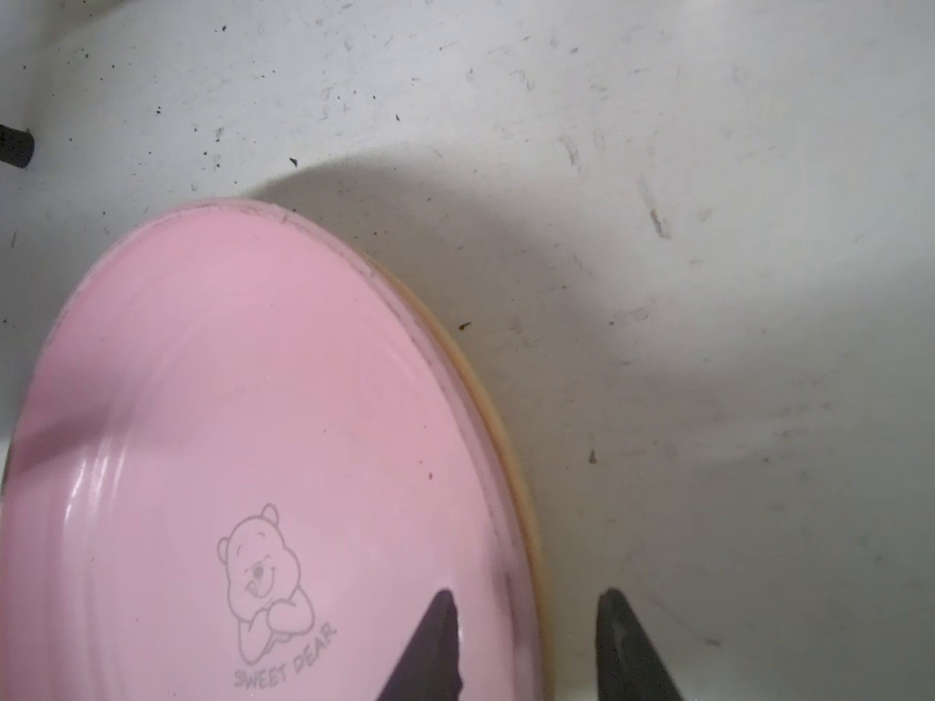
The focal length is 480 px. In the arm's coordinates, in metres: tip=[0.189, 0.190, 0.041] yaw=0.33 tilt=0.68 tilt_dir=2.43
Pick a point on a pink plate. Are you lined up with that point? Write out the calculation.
Pink plate: at (217, 400)
Going straight down, the gripper lands at: (523, 614)
Offset right in the image ≈ -0.105 m
Offset up in the image ≈ 0.038 m
Image right, in the arm's axes = (cos(yaw), sin(yaw)) = (cos(0.33), sin(0.33)) = (0.946, 0.324)
Image up, in the arm's axes = (-sin(yaw), cos(yaw)) = (-0.324, 0.946)
Move = offset right * image right + offset up * image up = -0.105 * (0.946, 0.324) + 0.038 * (-0.324, 0.946) = (-0.112, 0.002) m
Goal = tip + move = (0.189, 0.190) + (-0.112, 0.002) = (0.077, 0.192) m
Length of the move = sqrt((-0.112)^2 + 0.002^2) = 0.112 m
Lined up (within 0.02 m)? 0.112 >= 0.02, so no
